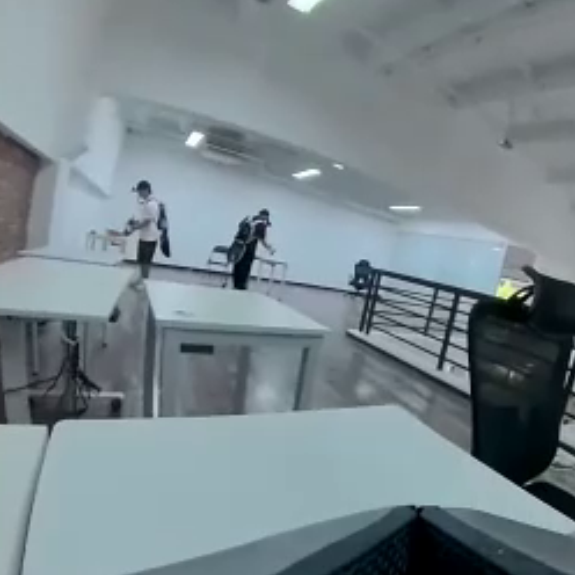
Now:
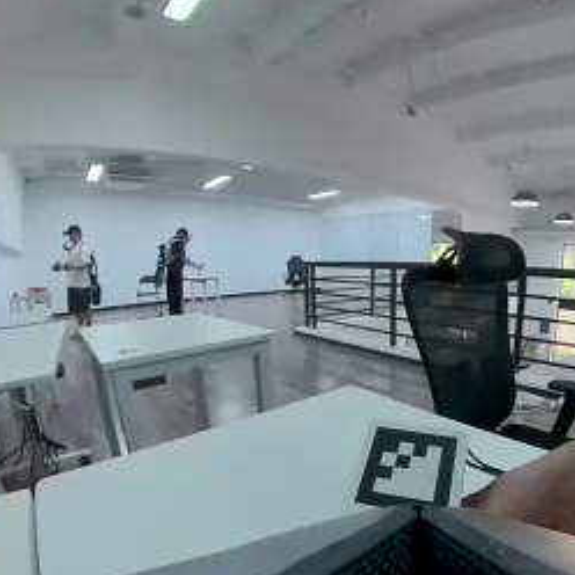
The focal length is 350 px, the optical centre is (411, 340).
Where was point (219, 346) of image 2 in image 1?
[273, 331]
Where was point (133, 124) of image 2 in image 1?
[239, 101]
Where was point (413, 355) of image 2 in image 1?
[459, 386]
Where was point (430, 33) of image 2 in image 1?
[540, 71]
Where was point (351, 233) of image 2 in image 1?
[423, 250]
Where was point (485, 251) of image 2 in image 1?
[562, 299]
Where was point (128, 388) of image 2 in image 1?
[176, 349]
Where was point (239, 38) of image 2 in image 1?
[356, 41]
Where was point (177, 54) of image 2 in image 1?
[294, 43]
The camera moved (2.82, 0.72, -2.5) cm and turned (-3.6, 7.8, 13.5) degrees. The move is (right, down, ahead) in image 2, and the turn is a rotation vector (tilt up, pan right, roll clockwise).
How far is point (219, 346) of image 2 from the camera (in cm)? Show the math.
Same point in image 1: (273, 331)
Lens distortion: too large to triangulate
Depth ≈ 109.9 cm
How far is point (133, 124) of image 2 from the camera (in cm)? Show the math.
Same point in image 1: (239, 101)
Lens distortion: too large to triangulate
Depth ≈ 242.9 cm
